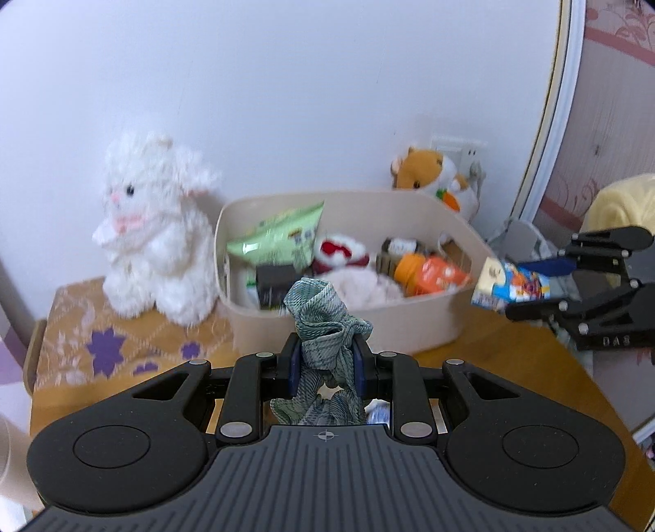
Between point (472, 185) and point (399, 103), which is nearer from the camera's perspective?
point (399, 103)

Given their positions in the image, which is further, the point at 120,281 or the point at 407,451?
the point at 120,281

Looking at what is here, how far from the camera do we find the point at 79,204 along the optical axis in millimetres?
344

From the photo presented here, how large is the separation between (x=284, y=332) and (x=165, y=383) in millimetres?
166

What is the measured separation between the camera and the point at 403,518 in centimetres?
3.6

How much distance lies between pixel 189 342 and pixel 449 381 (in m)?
0.321

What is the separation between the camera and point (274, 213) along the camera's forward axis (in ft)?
1.286

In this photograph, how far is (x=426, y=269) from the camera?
0.325m

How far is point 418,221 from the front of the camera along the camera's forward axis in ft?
1.474

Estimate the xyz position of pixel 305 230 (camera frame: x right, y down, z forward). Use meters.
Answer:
(-0.027, -0.045, 0.361)

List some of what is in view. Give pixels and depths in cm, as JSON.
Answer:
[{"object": "crumpled green checked cloth", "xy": [324, 323], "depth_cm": 12.9}]

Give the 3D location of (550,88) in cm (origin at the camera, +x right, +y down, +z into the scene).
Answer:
(58.6, -47.3, 53.1)

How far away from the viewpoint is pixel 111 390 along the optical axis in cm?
25.9

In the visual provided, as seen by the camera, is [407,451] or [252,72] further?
[252,72]

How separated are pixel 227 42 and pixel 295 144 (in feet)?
0.623

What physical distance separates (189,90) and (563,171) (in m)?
0.881

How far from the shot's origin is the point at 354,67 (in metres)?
0.382

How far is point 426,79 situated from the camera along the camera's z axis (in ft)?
1.424
